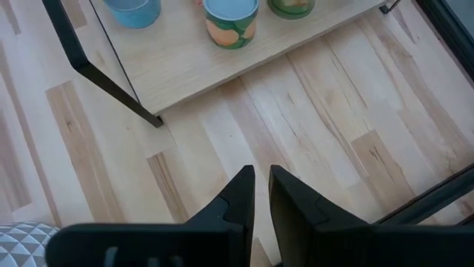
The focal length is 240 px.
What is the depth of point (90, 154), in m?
0.320
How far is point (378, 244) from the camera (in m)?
0.035
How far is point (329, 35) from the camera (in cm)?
37.0
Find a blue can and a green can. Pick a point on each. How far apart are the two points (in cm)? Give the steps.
Blue can: pixel (135, 13), depth: about 28.9 cm
Green can: pixel (231, 14), depth: about 25.9 cm
Gap in the image plane: about 11.8 cm
Depth gap = 28.9 - 25.9 = 3.0 cm
Distance = sqrt(gap in the image plane^2 + depth gap^2) = sqrt(11.8^2 + 3.0^2) = 12.2 cm
